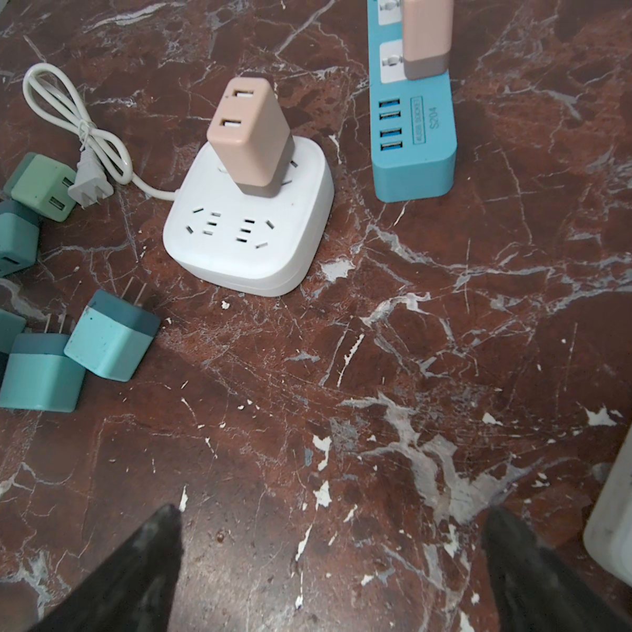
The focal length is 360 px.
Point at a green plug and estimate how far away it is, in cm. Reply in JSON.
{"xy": [43, 185], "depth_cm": 28.2}
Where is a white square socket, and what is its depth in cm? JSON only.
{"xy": [252, 224], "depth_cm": 21.9}
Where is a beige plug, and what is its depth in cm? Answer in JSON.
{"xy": [252, 137], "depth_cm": 18.4}
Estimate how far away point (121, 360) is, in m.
0.228
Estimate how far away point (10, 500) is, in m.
0.233
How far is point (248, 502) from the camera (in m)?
0.199
